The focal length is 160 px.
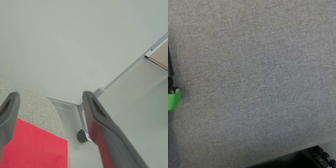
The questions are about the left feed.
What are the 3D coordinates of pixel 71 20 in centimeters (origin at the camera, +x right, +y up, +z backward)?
(-3.8, 20.4, -51.1)

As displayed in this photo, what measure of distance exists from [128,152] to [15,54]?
1.777ft

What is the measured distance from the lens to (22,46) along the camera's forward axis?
517mm

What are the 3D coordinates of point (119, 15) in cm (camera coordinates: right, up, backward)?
(11.1, 22.5, -55.5)

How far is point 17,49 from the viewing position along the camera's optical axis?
51.6 centimetres

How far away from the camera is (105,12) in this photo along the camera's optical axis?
1.743 ft

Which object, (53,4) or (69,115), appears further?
(69,115)

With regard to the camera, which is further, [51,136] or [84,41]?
[84,41]

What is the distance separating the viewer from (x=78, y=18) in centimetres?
51.4

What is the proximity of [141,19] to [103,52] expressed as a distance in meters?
0.166

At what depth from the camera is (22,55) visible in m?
0.543

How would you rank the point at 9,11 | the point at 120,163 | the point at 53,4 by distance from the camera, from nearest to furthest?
the point at 120,163 → the point at 9,11 → the point at 53,4

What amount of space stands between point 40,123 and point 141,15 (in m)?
0.503

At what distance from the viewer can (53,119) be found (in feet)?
1.085

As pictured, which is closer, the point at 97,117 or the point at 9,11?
the point at 97,117

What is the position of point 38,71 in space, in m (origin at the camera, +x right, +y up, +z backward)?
(-0.182, 0.049, -0.623)

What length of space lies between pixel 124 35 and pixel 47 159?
53.7cm

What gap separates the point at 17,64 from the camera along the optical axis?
56.5cm

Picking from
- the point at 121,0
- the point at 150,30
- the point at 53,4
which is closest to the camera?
the point at 53,4

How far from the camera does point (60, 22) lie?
0.502 metres

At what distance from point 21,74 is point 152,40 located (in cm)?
52.8

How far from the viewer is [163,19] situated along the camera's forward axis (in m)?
0.628

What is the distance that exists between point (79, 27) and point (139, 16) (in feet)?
0.680
